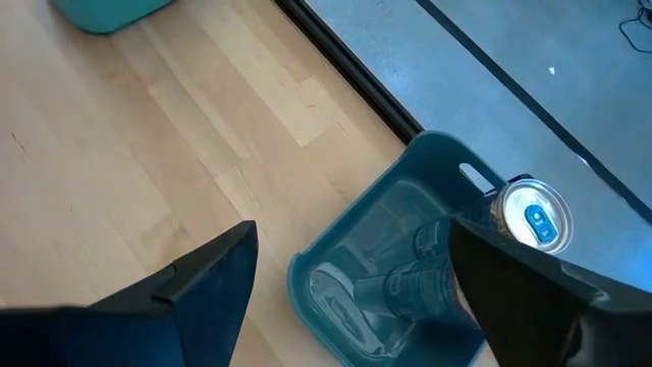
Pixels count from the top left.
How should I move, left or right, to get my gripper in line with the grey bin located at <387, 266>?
right
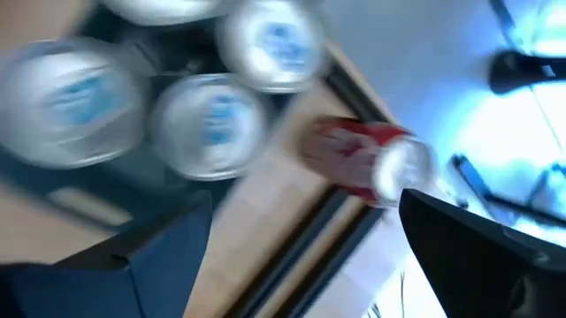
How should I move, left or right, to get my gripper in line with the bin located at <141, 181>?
left
